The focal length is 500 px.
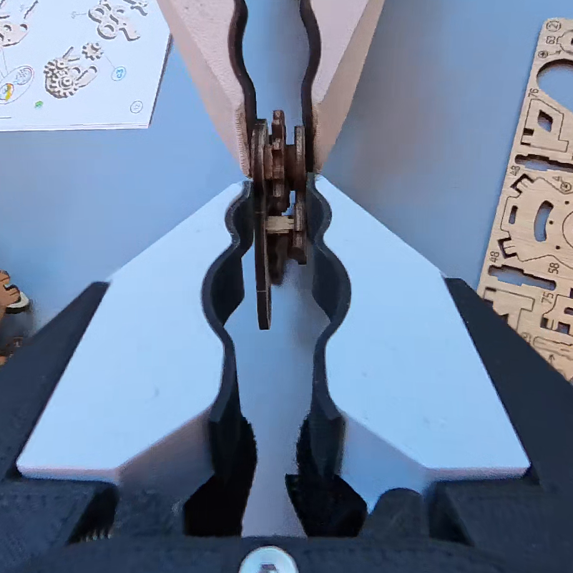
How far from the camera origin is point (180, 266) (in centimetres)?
9.9

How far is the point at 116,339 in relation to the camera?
0.084 metres

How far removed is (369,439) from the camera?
70 millimetres

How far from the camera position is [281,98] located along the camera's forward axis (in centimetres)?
20.1

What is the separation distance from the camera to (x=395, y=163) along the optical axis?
0.181 m

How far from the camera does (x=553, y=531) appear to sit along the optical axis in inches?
2.41

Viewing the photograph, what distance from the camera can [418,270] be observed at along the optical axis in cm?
9.8

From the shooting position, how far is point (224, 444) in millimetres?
78

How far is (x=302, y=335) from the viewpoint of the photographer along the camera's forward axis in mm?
175
